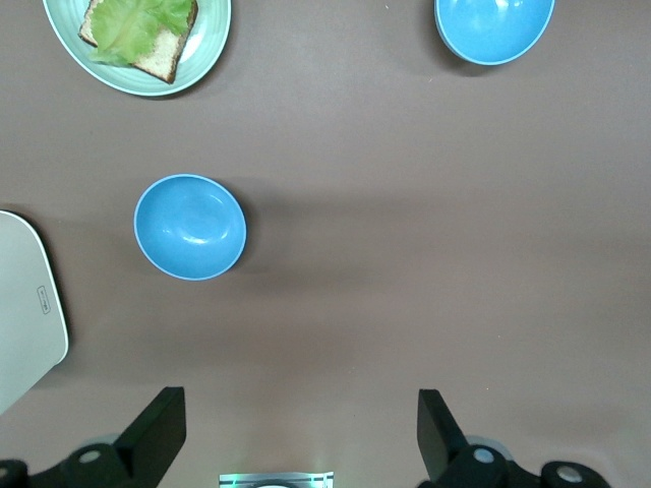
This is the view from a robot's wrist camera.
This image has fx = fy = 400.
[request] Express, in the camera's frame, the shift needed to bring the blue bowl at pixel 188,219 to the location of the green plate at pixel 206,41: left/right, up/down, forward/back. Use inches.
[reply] Right: 1.6 inches, then up: 8.2 inches, then back: 2.3 inches
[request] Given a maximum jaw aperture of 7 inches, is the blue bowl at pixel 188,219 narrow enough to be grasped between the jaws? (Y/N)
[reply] Y
